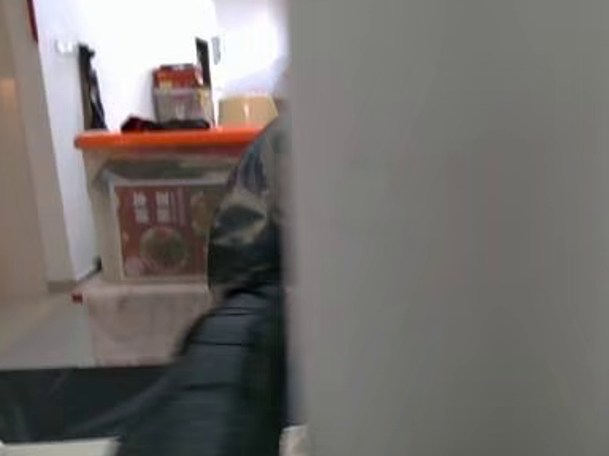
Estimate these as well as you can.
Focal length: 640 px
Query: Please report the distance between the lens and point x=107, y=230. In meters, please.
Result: 1.223
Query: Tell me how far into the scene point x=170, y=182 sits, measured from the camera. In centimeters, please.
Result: 118.0
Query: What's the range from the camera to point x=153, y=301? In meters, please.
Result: 1.199
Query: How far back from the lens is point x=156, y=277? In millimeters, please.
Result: 1226
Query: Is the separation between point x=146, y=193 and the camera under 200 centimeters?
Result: yes
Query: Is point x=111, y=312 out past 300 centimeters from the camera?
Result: no
